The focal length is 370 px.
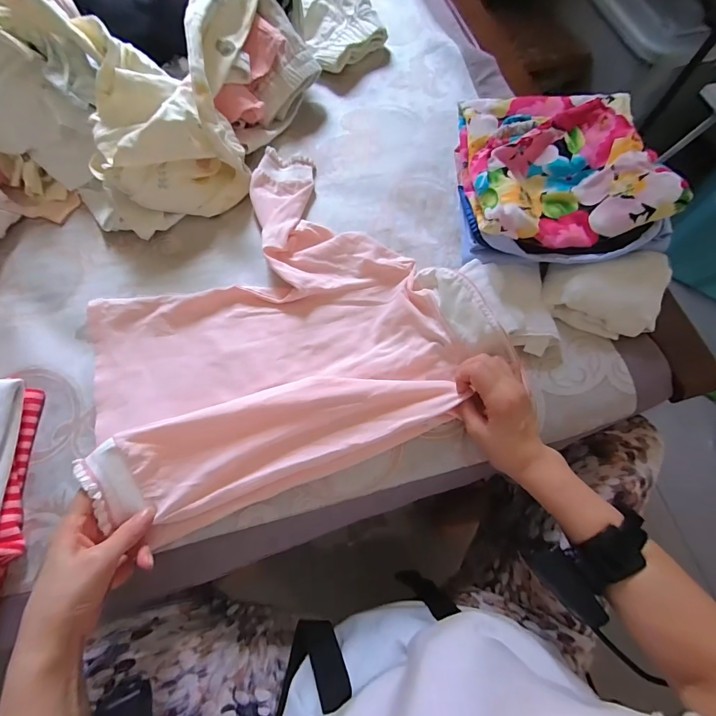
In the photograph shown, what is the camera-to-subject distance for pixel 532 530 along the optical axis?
48.4 cm

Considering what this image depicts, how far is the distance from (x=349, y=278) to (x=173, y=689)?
18.75 inches

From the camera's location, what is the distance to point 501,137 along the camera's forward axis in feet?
1.496

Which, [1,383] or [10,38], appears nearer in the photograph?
[1,383]

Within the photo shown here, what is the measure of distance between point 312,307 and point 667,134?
1172 mm

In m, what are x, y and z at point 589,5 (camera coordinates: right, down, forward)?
(0.628, -0.957, 1.002)

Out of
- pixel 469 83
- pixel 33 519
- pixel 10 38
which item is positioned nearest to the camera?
pixel 33 519

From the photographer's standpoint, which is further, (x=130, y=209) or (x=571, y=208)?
(x=130, y=209)

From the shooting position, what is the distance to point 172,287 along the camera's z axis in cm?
48.0

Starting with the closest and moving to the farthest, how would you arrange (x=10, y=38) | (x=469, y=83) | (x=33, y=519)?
(x=33, y=519) → (x=10, y=38) → (x=469, y=83)

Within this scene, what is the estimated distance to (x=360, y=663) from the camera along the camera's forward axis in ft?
1.229

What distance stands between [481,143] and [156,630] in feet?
2.207

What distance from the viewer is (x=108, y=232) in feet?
1.629

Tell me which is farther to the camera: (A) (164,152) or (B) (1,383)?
(A) (164,152)

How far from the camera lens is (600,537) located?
1.095 ft

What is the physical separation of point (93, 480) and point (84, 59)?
525 millimetres

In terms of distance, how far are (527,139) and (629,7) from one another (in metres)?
0.950

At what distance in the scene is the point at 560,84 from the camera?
103.4 centimetres

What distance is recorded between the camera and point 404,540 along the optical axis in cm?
96.3

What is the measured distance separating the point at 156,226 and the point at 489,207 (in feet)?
1.385

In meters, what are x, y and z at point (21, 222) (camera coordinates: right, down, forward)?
(-0.448, -0.181, 0.492)

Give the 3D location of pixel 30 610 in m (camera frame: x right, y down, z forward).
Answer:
(-0.249, 0.192, 0.281)

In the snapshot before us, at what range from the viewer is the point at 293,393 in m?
0.383
